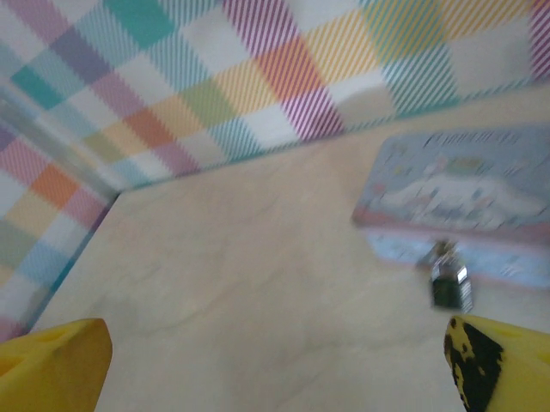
- Quick check: if the gripper pushes 100 mm straight ahead, do the fingertips go beyond the padlock at x=449, y=278?
= No.
- i want the padlock at x=449, y=278 where the cartoon tin at x=464, y=193 is. how far left/right, up/down and forward/back in camera terms? (Unit: millimetres)
= 10 to the right, 76 up and 6 back
